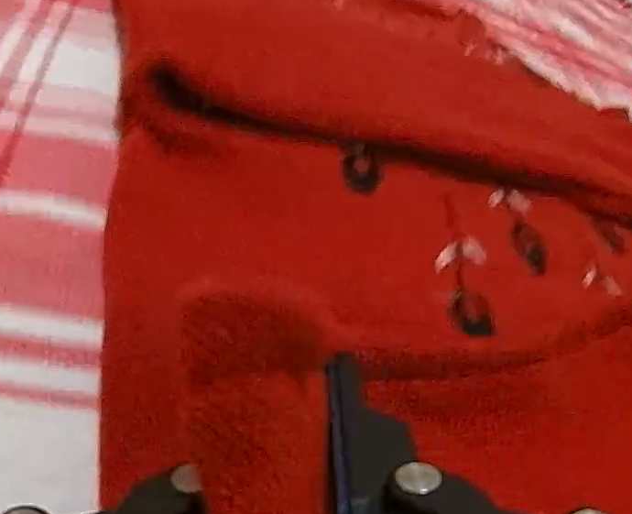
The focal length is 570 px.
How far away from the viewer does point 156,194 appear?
0.563ft

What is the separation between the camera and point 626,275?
0.871 feet

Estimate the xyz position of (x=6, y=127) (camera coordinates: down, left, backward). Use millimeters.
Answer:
(-43, 105, -165)

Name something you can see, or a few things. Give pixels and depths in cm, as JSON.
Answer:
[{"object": "red knitted sweater", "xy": [323, 170], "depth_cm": 21.3}]

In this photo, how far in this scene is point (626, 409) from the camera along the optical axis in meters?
0.186

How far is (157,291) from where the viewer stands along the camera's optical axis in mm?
152

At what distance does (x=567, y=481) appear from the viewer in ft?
0.537

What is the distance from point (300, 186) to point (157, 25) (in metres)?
0.087

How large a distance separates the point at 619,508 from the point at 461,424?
74 mm

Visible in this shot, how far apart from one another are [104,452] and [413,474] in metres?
0.077

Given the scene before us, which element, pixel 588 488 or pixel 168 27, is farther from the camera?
pixel 168 27

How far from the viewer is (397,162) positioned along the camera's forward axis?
9.35 inches

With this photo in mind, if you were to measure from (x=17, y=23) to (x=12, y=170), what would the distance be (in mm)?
92

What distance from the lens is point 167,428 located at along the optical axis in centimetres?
12.9

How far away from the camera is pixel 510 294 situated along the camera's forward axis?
0.703 ft

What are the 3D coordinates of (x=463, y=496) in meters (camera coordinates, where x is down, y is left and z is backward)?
(0.036, -0.022, -0.078)

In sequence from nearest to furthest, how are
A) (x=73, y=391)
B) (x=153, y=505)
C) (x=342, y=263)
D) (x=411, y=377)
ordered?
1. (x=153, y=505)
2. (x=73, y=391)
3. (x=411, y=377)
4. (x=342, y=263)

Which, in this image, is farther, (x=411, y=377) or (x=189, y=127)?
(x=189, y=127)
